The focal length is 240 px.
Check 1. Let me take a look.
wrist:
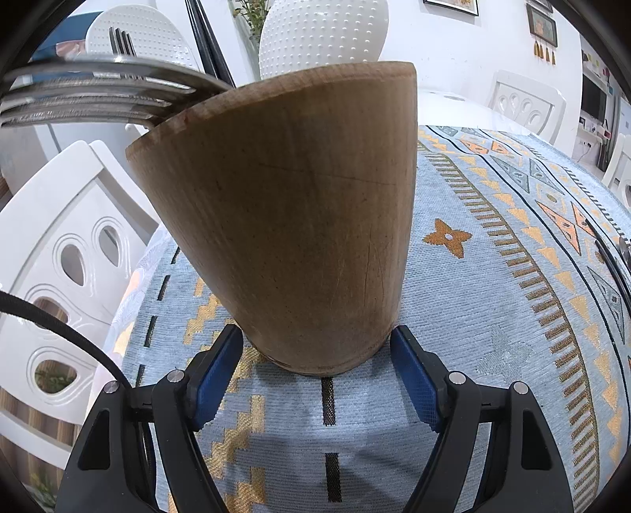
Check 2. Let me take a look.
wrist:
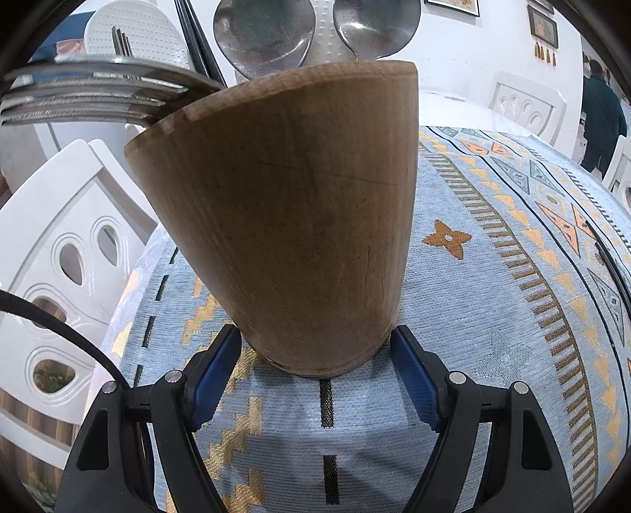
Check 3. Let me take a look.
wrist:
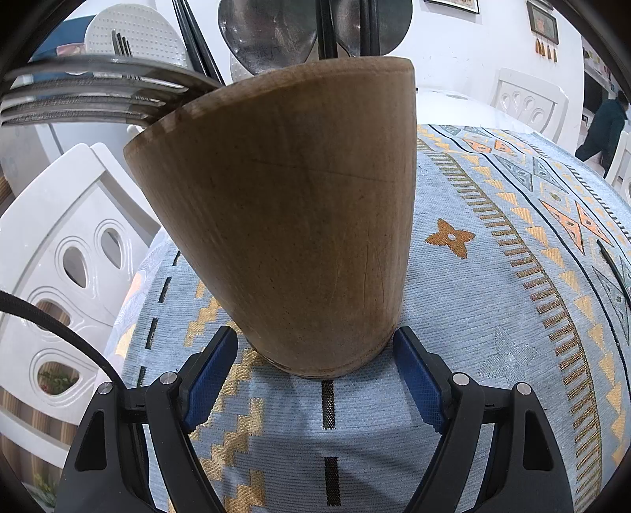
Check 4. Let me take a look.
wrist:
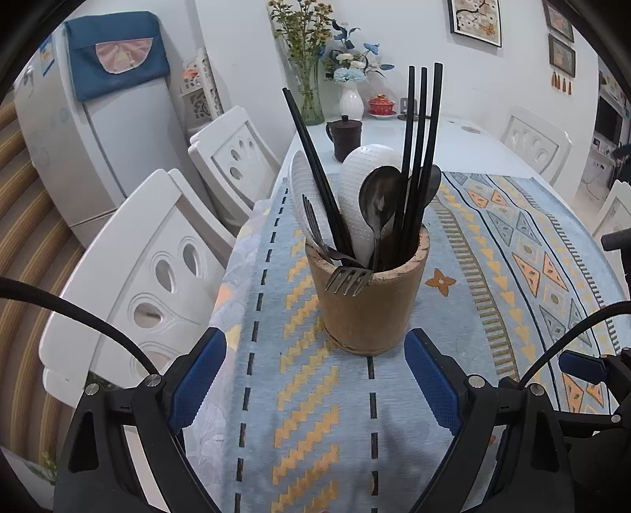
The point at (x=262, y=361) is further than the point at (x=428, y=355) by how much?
by 15.6 cm

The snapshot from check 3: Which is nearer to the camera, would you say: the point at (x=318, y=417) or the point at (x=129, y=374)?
Pretty sure it's the point at (x=318, y=417).

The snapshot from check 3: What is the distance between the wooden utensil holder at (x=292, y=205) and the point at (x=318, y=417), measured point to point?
Close to 10.2 cm.

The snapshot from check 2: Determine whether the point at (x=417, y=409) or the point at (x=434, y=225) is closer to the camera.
The point at (x=417, y=409) is closer to the camera.

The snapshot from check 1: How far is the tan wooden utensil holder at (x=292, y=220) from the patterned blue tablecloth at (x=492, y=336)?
Roughly 13.6 cm.

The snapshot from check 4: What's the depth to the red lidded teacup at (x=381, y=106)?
Close to 76.4 cm.

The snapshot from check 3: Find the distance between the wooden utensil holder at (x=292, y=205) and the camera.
I'd estimate 4.6 cm.

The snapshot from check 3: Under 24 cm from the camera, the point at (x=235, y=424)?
Yes

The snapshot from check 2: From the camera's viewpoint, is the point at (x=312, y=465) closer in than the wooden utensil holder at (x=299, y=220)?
No

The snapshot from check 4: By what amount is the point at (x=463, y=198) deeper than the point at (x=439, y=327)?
About 16.2 cm further away.

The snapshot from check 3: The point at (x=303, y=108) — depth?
I'd estimate 3.3 cm.

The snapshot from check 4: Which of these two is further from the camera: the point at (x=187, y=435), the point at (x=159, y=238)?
Farther: the point at (x=159, y=238)

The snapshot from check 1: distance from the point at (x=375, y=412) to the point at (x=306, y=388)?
Best guess: 3.7 cm.

